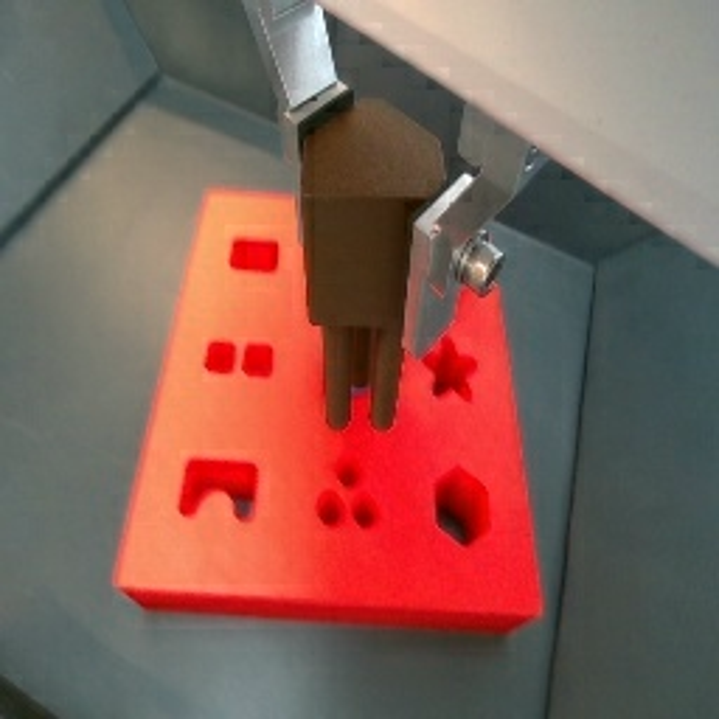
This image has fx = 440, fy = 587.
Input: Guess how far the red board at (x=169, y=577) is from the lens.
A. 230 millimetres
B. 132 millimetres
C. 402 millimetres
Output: A
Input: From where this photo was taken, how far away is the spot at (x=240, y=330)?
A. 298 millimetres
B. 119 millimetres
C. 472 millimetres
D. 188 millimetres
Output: A
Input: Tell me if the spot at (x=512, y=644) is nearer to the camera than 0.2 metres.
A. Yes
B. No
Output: B
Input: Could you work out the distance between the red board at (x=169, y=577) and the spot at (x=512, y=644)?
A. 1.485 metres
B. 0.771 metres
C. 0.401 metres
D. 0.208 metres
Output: D
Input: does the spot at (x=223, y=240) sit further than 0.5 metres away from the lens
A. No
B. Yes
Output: A
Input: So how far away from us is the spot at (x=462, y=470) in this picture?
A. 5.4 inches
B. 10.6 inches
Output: B
